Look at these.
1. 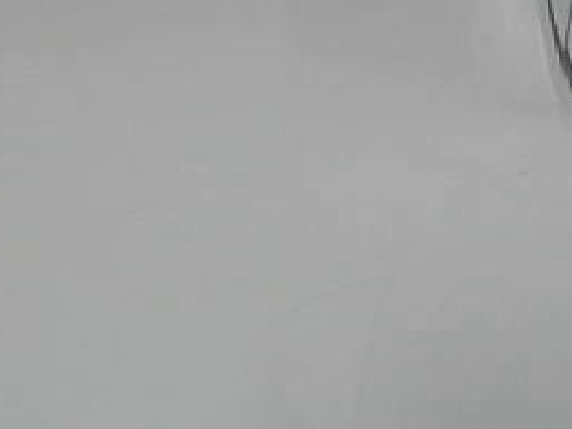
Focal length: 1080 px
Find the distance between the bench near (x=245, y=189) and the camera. 51.5 centimetres
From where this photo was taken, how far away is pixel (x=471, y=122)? 53.3 centimetres
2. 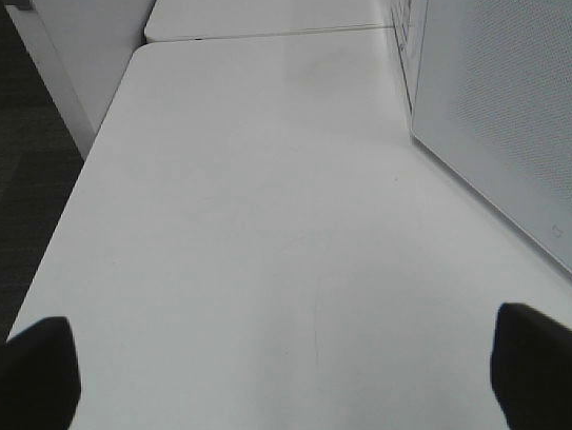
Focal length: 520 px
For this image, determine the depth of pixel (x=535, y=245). 44.1 centimetres
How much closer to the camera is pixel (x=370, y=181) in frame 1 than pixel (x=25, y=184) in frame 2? 111.6 centimetres
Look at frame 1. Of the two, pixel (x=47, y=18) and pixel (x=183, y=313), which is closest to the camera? pixel (x=183, y=313)
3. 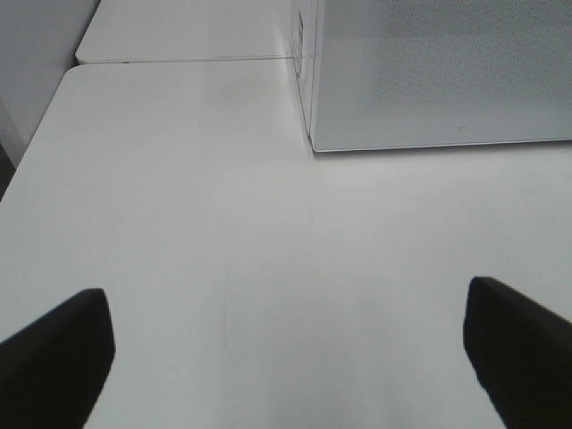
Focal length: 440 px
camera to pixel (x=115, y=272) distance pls 43.7 centimetres
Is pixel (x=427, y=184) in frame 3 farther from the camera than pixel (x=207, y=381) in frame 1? yes
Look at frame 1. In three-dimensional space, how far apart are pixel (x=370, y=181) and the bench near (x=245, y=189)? 6.0 centimetres
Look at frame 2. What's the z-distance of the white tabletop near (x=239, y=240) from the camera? 47.1 centimetres
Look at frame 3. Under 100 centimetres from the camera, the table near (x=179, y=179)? yes
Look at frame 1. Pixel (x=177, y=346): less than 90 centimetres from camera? yes
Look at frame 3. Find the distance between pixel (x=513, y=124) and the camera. 53.3 centimetres
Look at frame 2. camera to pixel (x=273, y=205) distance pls 49.7 centimetres
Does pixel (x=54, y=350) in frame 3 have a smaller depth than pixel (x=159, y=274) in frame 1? yes
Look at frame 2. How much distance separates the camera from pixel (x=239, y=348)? 39.9 centimetres
